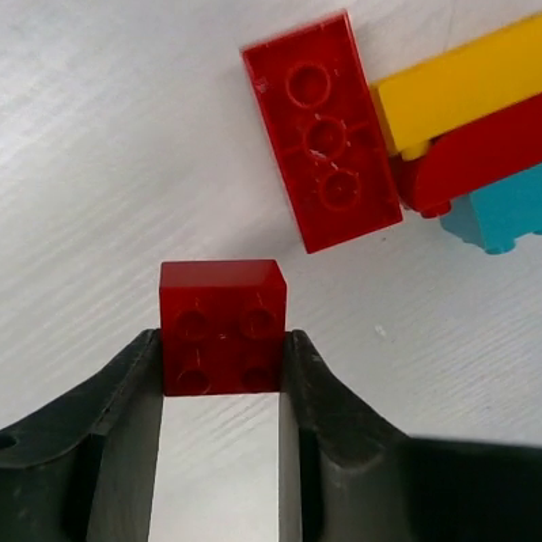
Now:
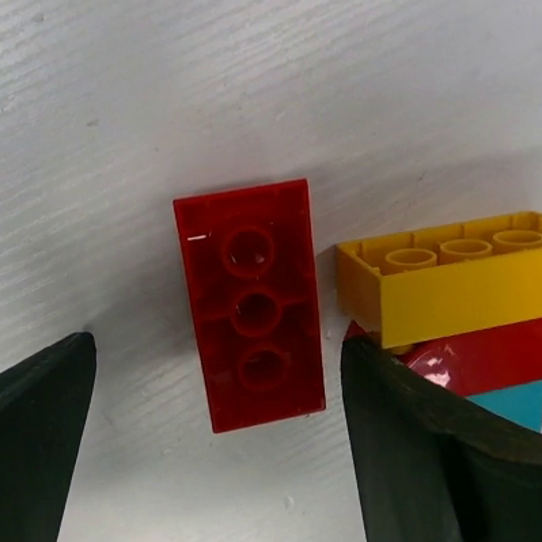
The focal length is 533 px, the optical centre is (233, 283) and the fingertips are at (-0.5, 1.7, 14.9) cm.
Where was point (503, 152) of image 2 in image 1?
out of view
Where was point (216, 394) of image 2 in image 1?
[304, 219]
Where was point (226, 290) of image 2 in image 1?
[296, 123]
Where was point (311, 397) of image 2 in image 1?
[387, 211]
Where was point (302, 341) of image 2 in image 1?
[368, 160]
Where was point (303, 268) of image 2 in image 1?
[358, 92]
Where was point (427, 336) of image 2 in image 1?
[437, 130]
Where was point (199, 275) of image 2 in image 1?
[272, 114]
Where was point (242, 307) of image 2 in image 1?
[312, 137]
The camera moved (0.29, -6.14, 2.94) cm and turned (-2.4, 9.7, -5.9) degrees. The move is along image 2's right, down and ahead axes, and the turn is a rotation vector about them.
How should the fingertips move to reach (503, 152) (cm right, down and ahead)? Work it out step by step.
Match in image 1: out of view, so can't triangulate
Estimated depth ~ 15.0 cm
Right of the camera = (x - centre x) * depth / focal length = (503 - 233) * 15.0 / 533 = 7.6 cm
Down from the camera = (y - centre y) * depth / focal length = (152 - 283) * 15.0 / 533 = -3.7 cm
From the fingertips = (right, down, depth) - fingertips = (7.6, -3.7, 15.0) - (-0.5, 1.7, 14.9) = (8.1, -5.4, 0.1) cm
Between the fingers? no
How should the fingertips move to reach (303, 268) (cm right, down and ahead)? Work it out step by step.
Match in image 1: (358, 92)
Lens distortion: small
Without the rotation = (358, 92) rotated by (2.4, -9.7, 5.9) degrees = (287, 81)
Parallax in y = 81 - 268 = -187 px
Pixels from centre = 81 - 283 = -202 px
Depth = (focal length * move down - pixels from centre * move ahead) / parallax = (533 * (-6.14) - (-202) * 2.94) / (-187) = (-3272.62 - (-593.88)) / (-187) = -2678.74 / (-187) = 14.3 cm
Right of the camera = (x - centre x) * depth / focal length = (303 - 233) * 14.3 / 533 = 1.9 cm
Down from the camera = (y - centre y) * depth / focal length = (268 - 283) * 14.3 / 533 = -0.4 cm
From the fingertips = (right, down, depth) - fingertips = (1.9, -0.4, 14.3) - (-0.5, 1.7, 14.9) = (2.4, -2.1, -0.6) cm
Between the fingers? no
